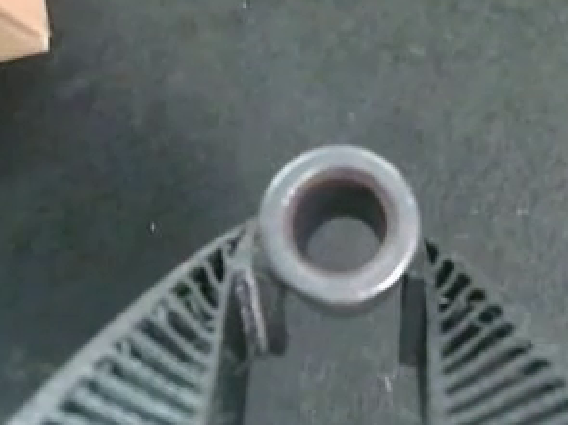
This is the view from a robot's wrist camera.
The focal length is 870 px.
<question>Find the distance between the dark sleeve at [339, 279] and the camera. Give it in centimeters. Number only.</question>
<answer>11.3</answer>
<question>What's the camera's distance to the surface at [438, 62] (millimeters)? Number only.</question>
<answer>215</answer>
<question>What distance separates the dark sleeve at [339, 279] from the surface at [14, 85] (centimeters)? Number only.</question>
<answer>15.8</answer>
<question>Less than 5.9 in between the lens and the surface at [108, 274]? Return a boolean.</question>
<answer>false</answer>
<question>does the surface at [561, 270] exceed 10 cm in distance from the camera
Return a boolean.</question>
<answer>true</answer>
